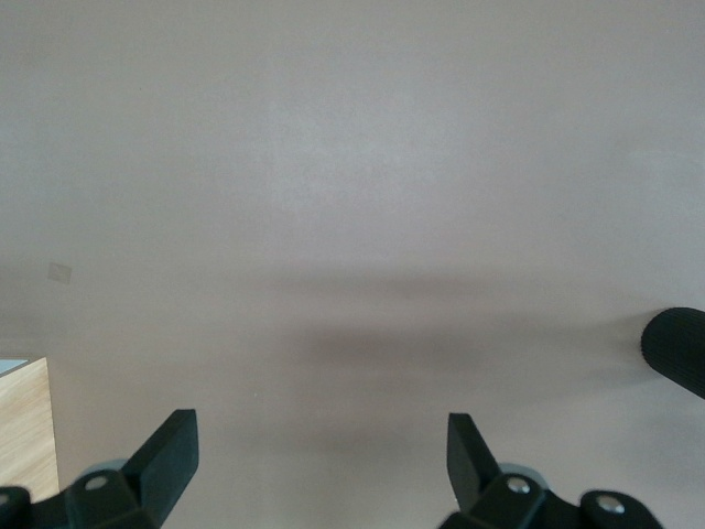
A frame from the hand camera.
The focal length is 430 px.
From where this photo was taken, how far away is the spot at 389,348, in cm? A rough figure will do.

Approximately 56 cm

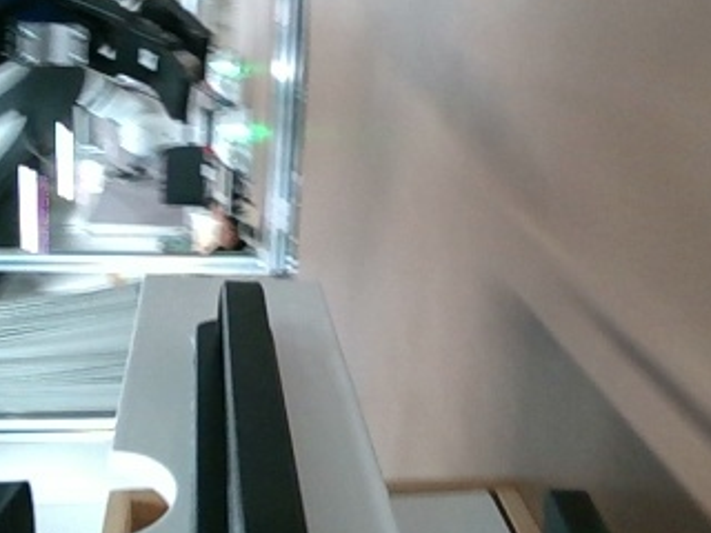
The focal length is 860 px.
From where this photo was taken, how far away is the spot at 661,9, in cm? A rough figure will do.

Approximately 31 cm

